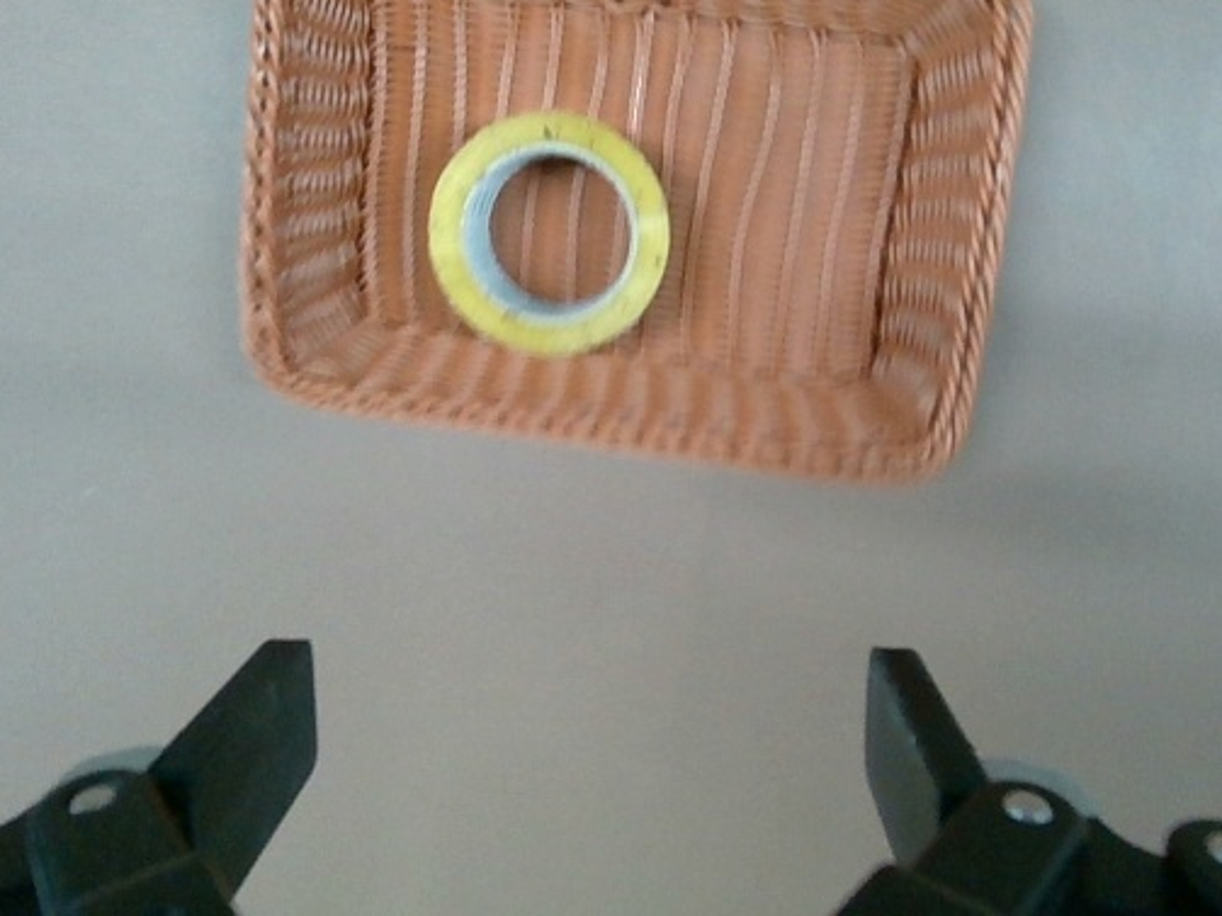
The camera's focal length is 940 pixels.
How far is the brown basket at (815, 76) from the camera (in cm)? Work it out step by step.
Real span ≈ 34.2 cm
Opposite edges: (252, 129), (1004, 219)
Apparent span = √((1004 − 252)² + (219 − 129)²) = 757 px
Depth = focal length × real span ÷ apparent span = 940 × 34.2 ÷ 757 = 42.5 cm
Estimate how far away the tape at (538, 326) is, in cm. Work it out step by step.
Real span ≈ 11.4 cm
Opposite edges: (550, 112), (550, 355)
Apparent span = 355 − 112 = 243 px
Depth = focal length × real span ÷ apparent span = 940 × 11.4 ÷ 243 = 44.1 cm
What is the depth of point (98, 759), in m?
0.547
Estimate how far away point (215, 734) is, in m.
0.121
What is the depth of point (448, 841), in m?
0.548
